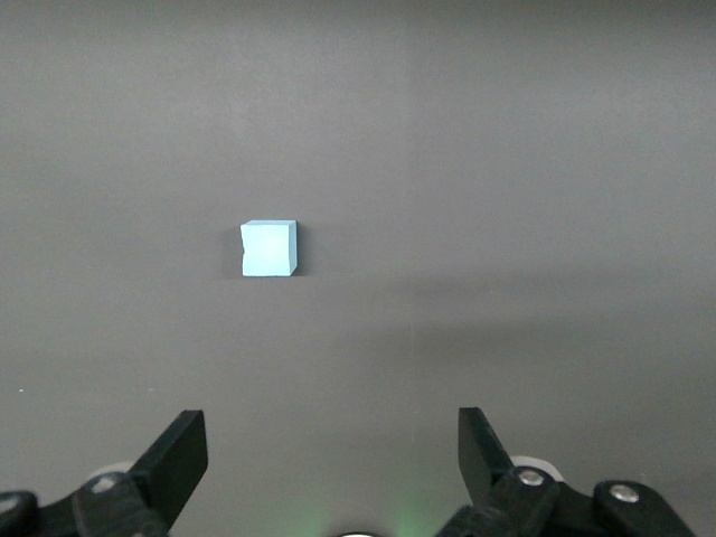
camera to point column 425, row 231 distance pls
0.582 meters
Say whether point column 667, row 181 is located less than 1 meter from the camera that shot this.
Yes
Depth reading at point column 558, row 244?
0.588 meters
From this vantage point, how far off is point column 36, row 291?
0.595 meters
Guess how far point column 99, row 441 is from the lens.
0.649 meters
